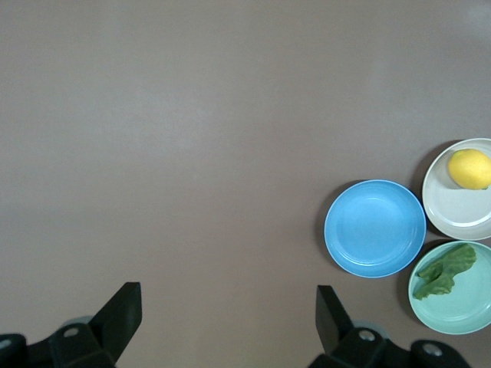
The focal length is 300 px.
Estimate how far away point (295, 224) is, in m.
0.612
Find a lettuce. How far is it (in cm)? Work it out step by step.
Pixel: (445, 271)
Edge pixels: (413, 295), (476, 253)
Apparent span = √((476 − 413)² + (295 − 253)²) = 76 px
Real span ≈ 14.7 cm
Depth = focal length × real span / apparent span = 300 × 14.7 / 76 = 58.0 cm
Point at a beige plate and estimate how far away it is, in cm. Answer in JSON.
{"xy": [460, 211], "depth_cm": 59.0}
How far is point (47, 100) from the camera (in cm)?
59.4
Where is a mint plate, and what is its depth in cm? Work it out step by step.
Pixel: (468, 307)
Edge pixels: (449, 242), (449, 334)
Apparent span = 334 − 242 = 92 px
Real span ≈ 19.4 cm
Depth = focal length × real span / apparent span = 300 × 19.4 / 92 = 63.3 cm
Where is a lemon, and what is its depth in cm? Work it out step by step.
Pixel: (469, 169)
Edge pixels: (469, 149), (469, 188)
Apparent span = 188 − 149 = 39 px
Real span ≈ 7.2 cm
Depth = focal length × real span / apparent span = 300 × 7.2 / 39 = 55.4 cm
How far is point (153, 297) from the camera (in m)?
0.642
